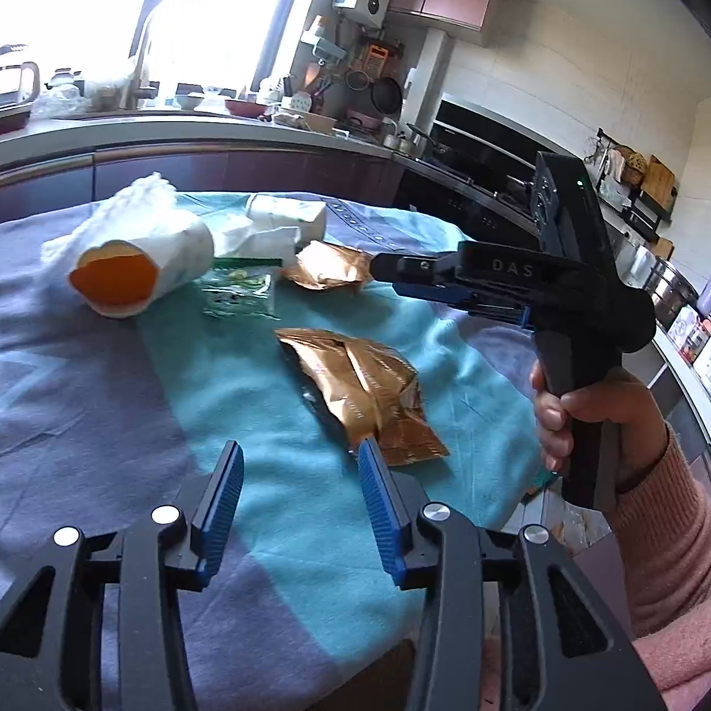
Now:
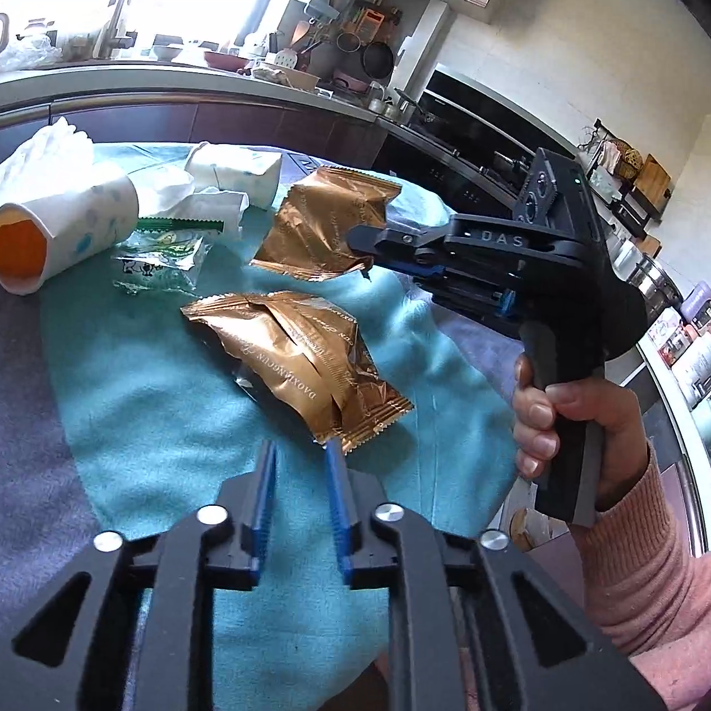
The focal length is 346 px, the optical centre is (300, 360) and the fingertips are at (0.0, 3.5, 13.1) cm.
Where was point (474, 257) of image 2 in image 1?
[486, 278]
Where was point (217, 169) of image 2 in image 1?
[274, 217]
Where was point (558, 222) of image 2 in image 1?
[564, 232]
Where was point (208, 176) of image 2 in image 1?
[267, 222]
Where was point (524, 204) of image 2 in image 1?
[534, 219]
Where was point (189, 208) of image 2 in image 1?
[251, 247]
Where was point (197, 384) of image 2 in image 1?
[284, 387]
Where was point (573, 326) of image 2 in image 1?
[584, 333]
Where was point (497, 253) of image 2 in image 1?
[507, 274]
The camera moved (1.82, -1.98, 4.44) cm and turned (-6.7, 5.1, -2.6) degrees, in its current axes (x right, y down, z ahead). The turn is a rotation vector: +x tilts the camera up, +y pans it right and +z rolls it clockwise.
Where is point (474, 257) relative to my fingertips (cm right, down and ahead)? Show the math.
In image 1: (486, 278)
Lens distortion: too large to triangulate
Estimated depth ≈ 15.2 cm
Right of the camera ≈ 8.7 cm
Down from the camera ≈ -5.1 cm
Offset = (right, down, depth) - fingertips = (8.7, -5.1, 15.2) - (0.0, 3.5, 13.1) = (8.7, -8.6, 2.1) cm
Between the fingers? no
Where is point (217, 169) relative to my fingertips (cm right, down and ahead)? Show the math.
In image 1: (274, 217)
Lens distortion: too large to triangulate
Estimated depth ≈ 23.8 cm
Right of the camera ≈ -6.6 cm
Down from the camera ≈ -15.1 cm
Offset = (right, down, depth) - fingertips = (-6.6, -15.1, 23.8) - (0.0, 3.5, 13.1) = (-6.6, -18.6, 10.7) cm
Between the fingers? no
